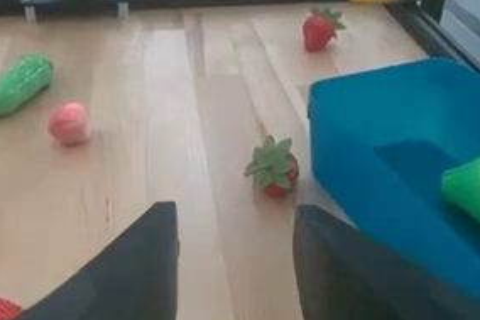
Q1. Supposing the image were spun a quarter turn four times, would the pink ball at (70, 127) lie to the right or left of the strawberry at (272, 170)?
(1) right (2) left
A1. 2

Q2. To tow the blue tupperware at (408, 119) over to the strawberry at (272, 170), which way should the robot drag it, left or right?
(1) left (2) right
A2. 1

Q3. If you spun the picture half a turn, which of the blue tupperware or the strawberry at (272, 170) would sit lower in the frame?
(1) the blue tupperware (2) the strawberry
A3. 1

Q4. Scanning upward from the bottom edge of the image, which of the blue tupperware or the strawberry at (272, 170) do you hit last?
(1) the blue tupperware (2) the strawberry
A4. 1

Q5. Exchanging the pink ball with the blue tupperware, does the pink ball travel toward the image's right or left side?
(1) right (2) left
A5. 1

